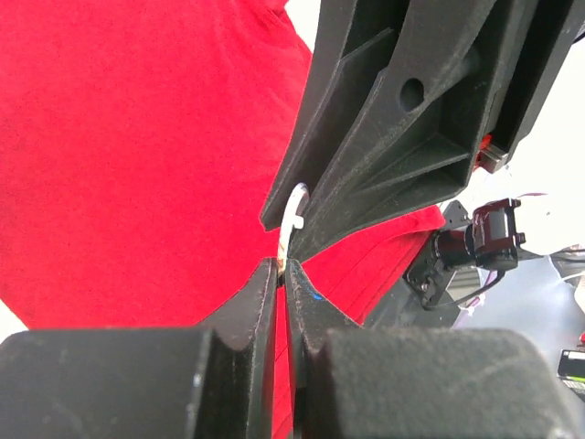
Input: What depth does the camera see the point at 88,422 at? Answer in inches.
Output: 1.1 inches
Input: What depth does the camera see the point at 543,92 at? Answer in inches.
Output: 4.8 inches
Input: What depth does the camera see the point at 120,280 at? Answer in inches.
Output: 13.7 inches
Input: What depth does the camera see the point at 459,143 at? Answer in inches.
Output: 5.3 inches
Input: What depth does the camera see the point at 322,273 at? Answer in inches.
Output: 17.9 inches
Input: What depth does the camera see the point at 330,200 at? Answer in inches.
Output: 5.3 inches
